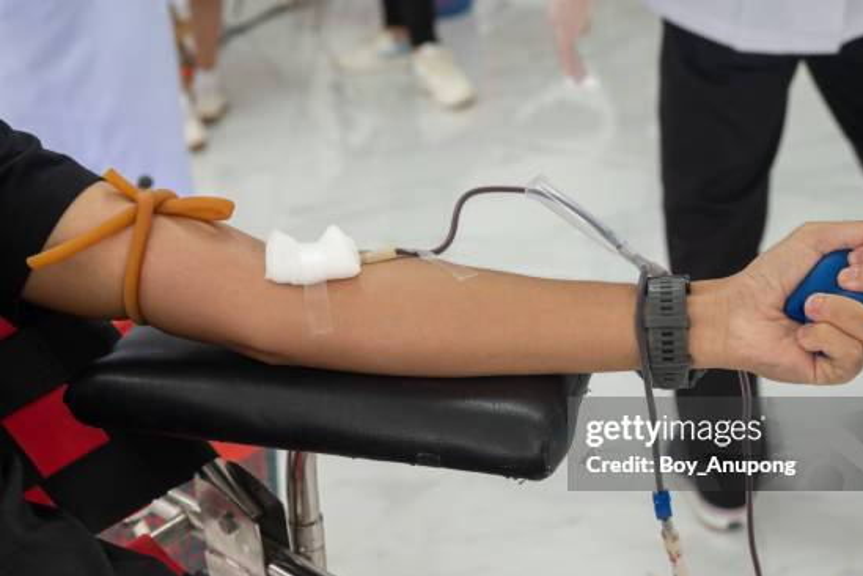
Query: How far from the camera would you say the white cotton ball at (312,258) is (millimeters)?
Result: 1138 mm.
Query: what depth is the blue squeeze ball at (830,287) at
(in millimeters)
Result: 1083 mm.
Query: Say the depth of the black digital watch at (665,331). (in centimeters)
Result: 110.6 cm.
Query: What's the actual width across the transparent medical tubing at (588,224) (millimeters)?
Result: 12 mm.
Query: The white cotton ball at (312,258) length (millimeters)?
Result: 58 mm.
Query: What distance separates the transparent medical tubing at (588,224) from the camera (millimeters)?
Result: 1159 mm.
